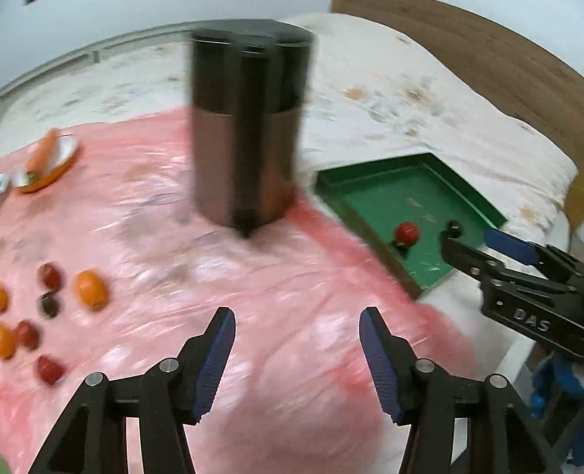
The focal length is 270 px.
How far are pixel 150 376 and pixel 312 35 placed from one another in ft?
0.938

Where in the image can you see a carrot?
[45, 159]

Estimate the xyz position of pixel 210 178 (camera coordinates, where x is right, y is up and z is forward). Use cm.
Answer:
(-9.3, 6.7, 29.0)

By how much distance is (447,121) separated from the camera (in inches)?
24.18

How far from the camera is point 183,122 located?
1.376 ft

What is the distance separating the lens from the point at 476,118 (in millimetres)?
597

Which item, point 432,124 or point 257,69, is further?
point 432,124

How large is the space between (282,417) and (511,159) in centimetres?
75.8

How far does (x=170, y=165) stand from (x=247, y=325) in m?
0.286

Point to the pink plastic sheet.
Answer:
(250, 299)

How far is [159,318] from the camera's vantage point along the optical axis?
0.223m

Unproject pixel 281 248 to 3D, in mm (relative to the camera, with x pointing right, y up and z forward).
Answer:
(-13, -13, 308)

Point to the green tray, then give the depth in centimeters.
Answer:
(482, 203), 41.3 centimeters

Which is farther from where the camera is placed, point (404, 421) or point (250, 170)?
point (250, 170)

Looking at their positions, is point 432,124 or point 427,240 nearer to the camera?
point 427,240

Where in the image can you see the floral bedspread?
(425, 115)

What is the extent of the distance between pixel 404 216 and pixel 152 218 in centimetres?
35.1

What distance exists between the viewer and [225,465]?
5.56 inches

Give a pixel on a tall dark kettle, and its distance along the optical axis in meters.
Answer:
(250, 133), 0.234 meters

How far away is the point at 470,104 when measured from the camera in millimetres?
626

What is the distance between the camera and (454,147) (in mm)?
554

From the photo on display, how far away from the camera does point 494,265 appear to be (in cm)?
12.6
